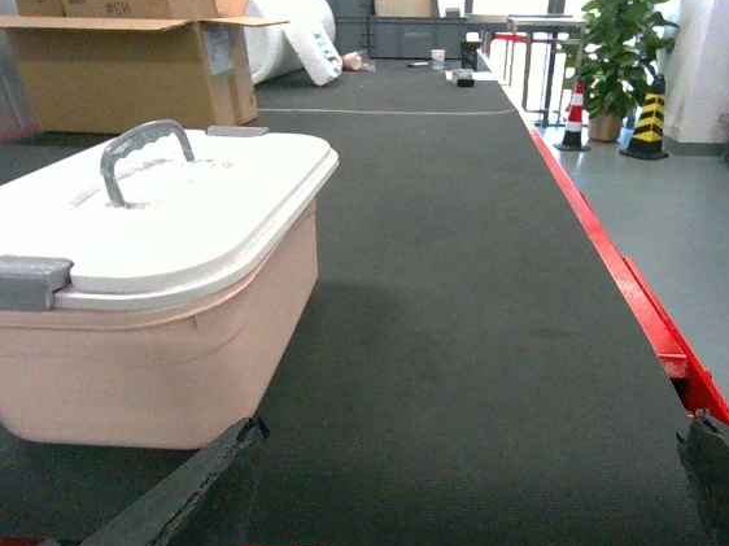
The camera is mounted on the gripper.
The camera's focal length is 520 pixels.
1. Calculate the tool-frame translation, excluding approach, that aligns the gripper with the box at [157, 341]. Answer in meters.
0.170 m to the left; 0.097 m down
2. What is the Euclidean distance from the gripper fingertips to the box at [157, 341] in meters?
0.264 m
